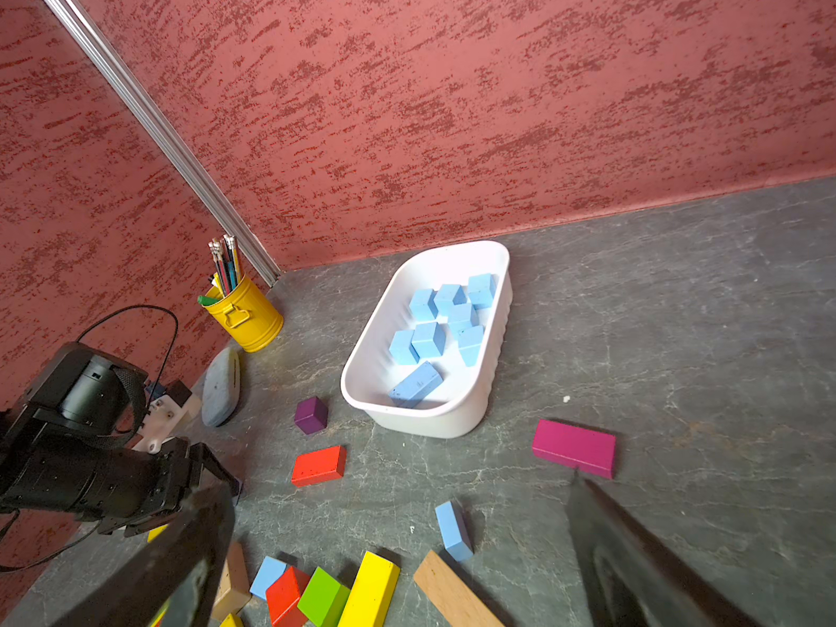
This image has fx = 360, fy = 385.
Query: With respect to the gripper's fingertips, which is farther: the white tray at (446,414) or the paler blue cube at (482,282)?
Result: the paler blue cube
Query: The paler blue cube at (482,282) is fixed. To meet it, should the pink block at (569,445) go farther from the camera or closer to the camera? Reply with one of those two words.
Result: farther
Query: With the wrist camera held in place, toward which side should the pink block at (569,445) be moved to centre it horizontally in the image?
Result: left
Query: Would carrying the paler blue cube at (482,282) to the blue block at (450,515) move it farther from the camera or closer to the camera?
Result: closer
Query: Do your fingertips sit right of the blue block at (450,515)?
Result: no
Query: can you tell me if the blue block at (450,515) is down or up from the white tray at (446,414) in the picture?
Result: down
